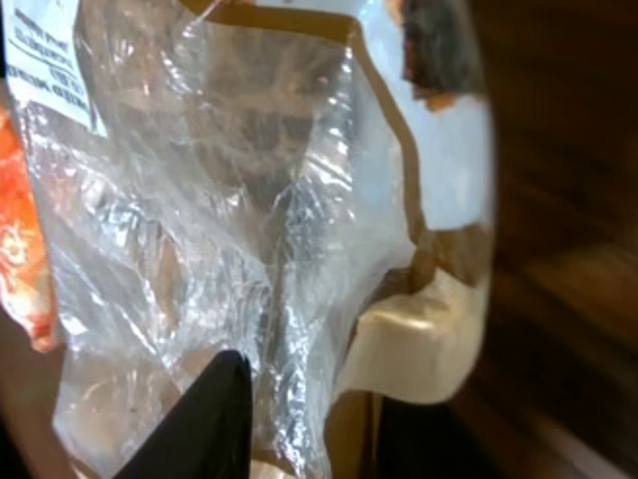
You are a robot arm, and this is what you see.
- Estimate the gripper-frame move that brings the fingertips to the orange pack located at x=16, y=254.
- left: 0.089 metres, down: 0.032 metres, forward: 0.083 metres
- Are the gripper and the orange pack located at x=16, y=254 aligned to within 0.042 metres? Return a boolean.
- false
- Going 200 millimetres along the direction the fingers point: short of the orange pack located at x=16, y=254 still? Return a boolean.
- false
